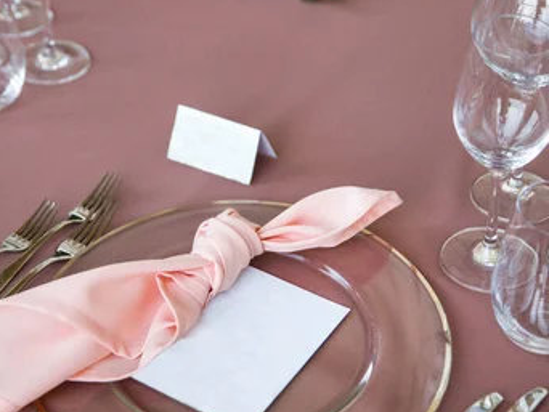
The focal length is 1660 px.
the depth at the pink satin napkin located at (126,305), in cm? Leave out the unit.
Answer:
123.9
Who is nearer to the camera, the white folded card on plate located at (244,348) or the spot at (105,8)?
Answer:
white folded card on plate located at (244,348)
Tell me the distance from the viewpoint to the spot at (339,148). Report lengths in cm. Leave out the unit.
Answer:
147.1
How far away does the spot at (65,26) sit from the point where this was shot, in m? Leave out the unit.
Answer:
1.666
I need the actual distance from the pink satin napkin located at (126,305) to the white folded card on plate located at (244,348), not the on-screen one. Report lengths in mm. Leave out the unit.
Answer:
95
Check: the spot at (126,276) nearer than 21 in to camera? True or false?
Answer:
False.
